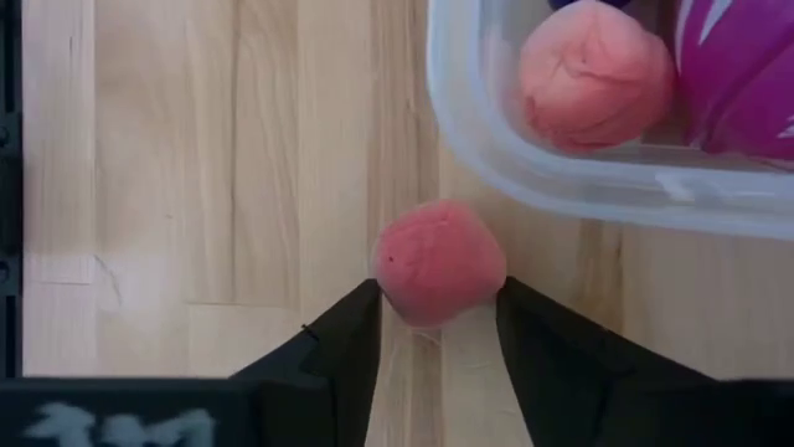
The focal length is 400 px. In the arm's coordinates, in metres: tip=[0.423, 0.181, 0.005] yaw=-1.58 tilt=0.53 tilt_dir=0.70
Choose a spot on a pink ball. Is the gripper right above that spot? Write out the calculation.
Pink ball: at (439, 262)
Going straight down, the gripper lands at: (436, 293)
Offset right in the image ≈ 0.005 m
Offset up in the image ≈ 0.010 m
Image right, in the arm's axes = (cos(yaw), sin(yaw)) = (cos(-1.58), sin(-1.58)) = (-0.009, -1.000)
Image up, in the arm's axes = (-sin(yaw), cos(yaw)) = (1.000, -0.009)
Move = offset right · image right + offset up · image up = 0.005 · (-0.009, -1.000) + 0.010 · (1.000, -0.009) = (0.010, -0.005) m
Target = tip + move = (0.423, 0.181) + (0.010, -0.005) = (0.433, 0.176) m
Distance to move = √(0.010² + (-0.005)²) = 0.011 m
Lined up (within 0.02 m)? 0.011 < 0.02, so yes
